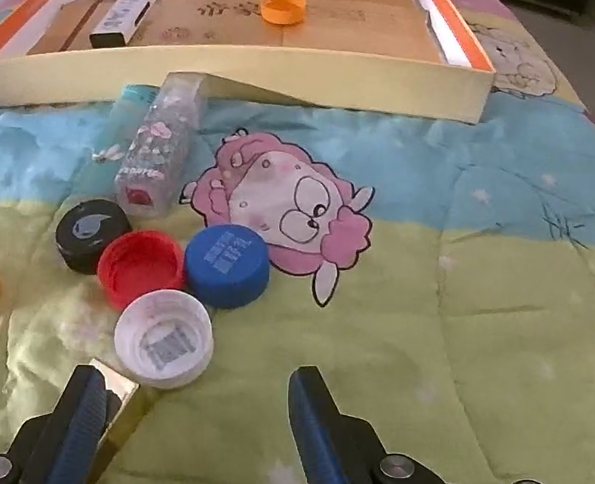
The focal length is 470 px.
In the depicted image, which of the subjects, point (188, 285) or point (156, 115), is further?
point (156, 115)

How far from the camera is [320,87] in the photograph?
0.741 ft

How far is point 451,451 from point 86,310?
13.3cm

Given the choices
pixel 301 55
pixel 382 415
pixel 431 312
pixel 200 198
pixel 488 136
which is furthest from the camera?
pixel 488 136

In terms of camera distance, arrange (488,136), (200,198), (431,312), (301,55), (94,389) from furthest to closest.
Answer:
(488,136) → (301,55) → (200,198) → (431,312) → (94,389)

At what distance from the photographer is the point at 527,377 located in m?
0.149

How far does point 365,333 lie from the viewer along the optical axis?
156 millimetres

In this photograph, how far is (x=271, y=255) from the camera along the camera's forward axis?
6.86 inches

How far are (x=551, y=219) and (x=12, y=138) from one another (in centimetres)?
27.4

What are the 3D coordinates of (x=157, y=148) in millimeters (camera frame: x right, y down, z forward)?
(-56, -39, 182)

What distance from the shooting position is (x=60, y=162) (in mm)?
201

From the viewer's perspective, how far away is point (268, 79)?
0.731 ft

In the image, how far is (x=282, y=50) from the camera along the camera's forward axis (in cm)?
21.0

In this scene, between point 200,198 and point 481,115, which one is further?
point 481,115

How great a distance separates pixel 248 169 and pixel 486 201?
0.358 feet

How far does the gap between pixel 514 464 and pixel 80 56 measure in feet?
0.851

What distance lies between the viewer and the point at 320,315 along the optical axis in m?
0.160

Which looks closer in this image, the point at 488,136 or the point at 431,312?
the point at 431,312

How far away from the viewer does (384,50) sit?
0.278m

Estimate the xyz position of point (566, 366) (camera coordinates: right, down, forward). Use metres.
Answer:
(0.105, 0.045, 0.152)

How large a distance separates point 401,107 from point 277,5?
0.130 m

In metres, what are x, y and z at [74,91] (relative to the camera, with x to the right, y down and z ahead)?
(-0.118, -0.084, 0.224)

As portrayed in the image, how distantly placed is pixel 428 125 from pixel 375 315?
0.386 feet
